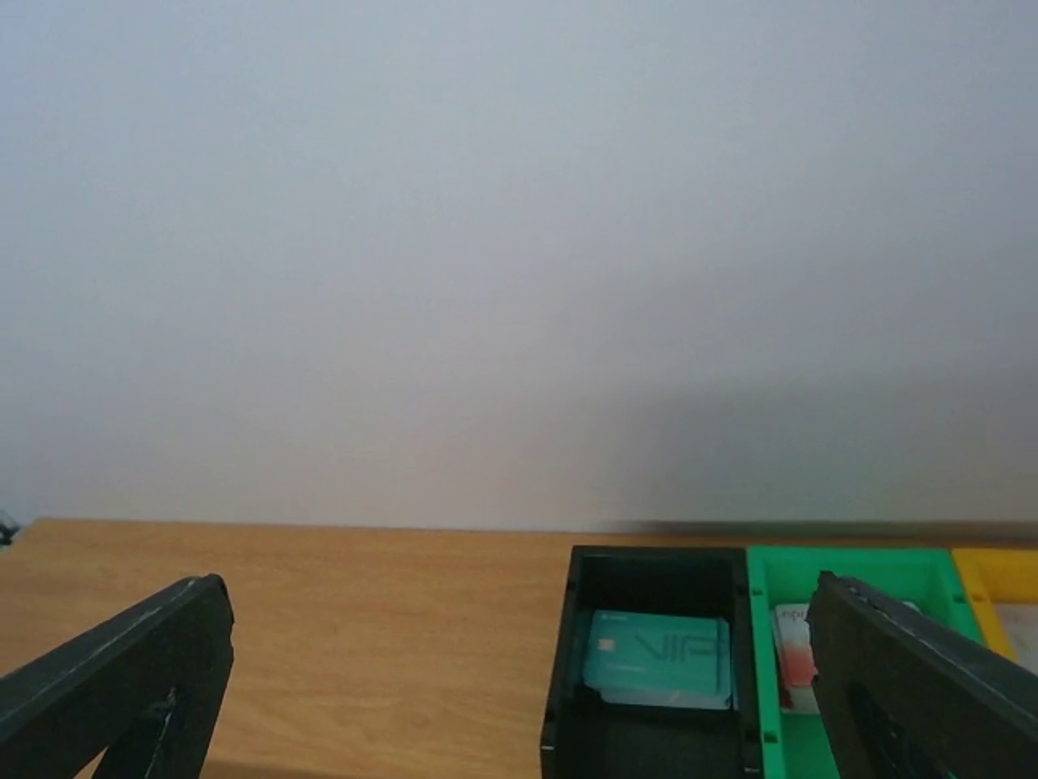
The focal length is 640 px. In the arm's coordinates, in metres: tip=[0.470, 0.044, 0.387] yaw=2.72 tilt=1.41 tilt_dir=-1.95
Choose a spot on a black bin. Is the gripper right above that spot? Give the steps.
Black bin: at (592, 739)
Going straight down, the gripper lands: below the picture
Error right in the picture ≈ -0.032 m
Error up in the picture ≈ 0.154 m
Picture right, in the arm's axes = (cos(yaw), sin(yaw)) = (cos(2.72), sin(2.72)) = (-0.912, 0.409)
Picture up, in the arm's axes = (-sin(yaw), cos(yaw)) = (-0.409, -0.912)
Move = error right * picture right + error up * picture up = -0.032 * (-0.912, 0.409) + 0.154 * (-0.409, -0.912) = (-0.034, -0.154) m
New position = tip + move = (0.470, 0.044) + (-0.034, -0.154) = (0.436, -0.110) m
Distance to move = sqrt((-0.034)^2 + (-0.154)^2) = 0.158 m
Lined up (within 0.02 m)? 0.158 >= 0.02, so no
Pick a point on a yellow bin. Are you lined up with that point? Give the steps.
Yellow bin: at (996, 575)
Going straight down, the gripper lands: below the picture
Error right in the picture ≈ 0.232 m
Error up in the picture ≈ 0.193 m
Picture right, in the arm's axes = (cos(yaw), sin(yaw)) = (cos(2.72), sin(2.72)) = (-0.912, 0.409)
Picture up, in the arm's axes = (-sin(yaw), cos(yaw)) = (-0.409, -0.912)
Move = error right * picture right + error up * picture up = 0.232 * (-0.912, 0.409) + 0.193 * (-0.409, -0.912) = (-0.291, -0.081) m
New position = tip + move = (0.470, 0.044) + (-0.291, -0.081) = (0.179, -0.037) m
Distance to move = sqrt((-0.291)^2 + (-0.081)^2) = 0.302 m
Lined up (within 0.02 m)? 0.302 >= 0.02, so no
